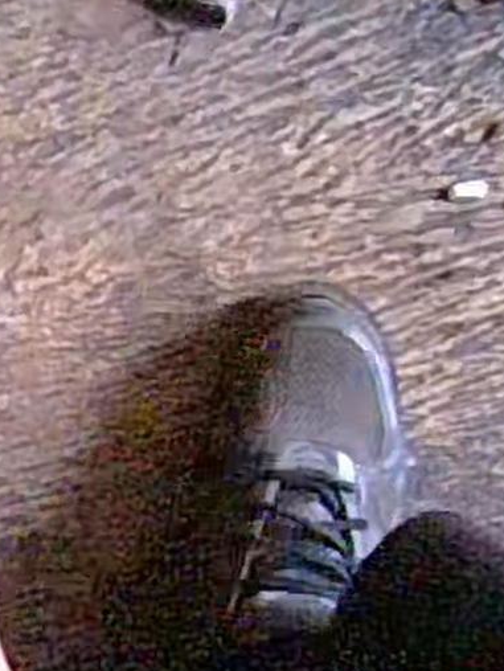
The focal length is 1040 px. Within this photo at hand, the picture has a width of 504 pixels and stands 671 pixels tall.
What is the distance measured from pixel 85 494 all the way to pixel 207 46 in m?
0.252

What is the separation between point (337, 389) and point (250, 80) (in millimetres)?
177

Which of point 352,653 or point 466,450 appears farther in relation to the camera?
point 466,450

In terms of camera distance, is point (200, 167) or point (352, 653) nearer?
point (352, 653)

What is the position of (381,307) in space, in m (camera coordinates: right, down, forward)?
(0.073, -0.015, 0.585)

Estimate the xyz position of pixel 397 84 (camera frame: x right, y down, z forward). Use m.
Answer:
(0.080, -0.138, 0.577)

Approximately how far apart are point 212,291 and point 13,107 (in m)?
0.145

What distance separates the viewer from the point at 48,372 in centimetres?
56.8

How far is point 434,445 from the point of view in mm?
598

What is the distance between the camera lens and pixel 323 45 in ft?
1.883

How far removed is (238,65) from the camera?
1.864ft

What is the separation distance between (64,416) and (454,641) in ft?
0.798

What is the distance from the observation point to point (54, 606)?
1.816 feet

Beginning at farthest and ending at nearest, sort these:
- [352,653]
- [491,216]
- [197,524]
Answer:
[491,216], [197,524], [352,653]

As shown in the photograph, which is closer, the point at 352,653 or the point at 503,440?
the point at 352,653

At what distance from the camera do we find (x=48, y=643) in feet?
1.806

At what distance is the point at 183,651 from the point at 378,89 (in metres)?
0.318

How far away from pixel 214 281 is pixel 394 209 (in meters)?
0.108

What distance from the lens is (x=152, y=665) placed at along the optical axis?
1.744 ft

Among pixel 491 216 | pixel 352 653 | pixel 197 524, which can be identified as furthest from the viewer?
pixel 491 216

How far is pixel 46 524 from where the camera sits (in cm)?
56.5

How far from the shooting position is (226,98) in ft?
1.867

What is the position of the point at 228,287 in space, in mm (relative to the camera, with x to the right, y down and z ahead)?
(-13, -26, 576)
